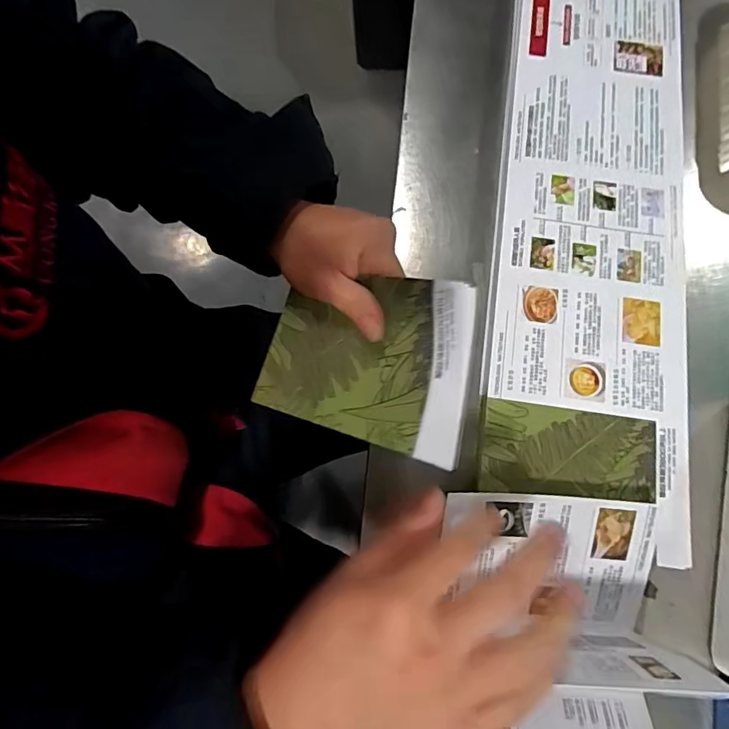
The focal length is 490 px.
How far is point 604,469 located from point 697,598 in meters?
0.13

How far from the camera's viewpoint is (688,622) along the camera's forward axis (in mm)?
397

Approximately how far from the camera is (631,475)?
398 millimetres

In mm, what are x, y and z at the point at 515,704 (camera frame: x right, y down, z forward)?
(70, 156, 227)

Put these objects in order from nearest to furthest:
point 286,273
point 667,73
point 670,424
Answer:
point 286,273 < point 670,424 < point 667,73

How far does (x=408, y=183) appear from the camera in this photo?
0.51 m

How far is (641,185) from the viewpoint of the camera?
46.5 centimetres

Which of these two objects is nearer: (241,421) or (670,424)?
(670,424)

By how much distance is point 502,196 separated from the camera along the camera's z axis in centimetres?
46.0

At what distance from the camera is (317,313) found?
377mm

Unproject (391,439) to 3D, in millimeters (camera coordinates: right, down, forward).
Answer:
(18, 49, 322)

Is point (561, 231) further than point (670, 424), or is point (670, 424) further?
point (561, 231)

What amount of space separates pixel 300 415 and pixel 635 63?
1.637 ft

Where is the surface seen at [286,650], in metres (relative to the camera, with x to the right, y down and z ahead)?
(-0.039, 0.143, 0.249)

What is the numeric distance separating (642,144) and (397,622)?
495mm

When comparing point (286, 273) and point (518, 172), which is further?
point (518, 172)

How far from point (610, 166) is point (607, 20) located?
19.0cm

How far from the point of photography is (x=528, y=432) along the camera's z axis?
1.331 feet

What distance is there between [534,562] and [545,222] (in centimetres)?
32.3

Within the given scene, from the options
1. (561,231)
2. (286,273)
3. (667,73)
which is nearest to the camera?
(286,273)

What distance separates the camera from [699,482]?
43.3 cm

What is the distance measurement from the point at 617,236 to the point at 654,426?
17.6 cm

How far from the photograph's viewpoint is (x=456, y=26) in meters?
0.55
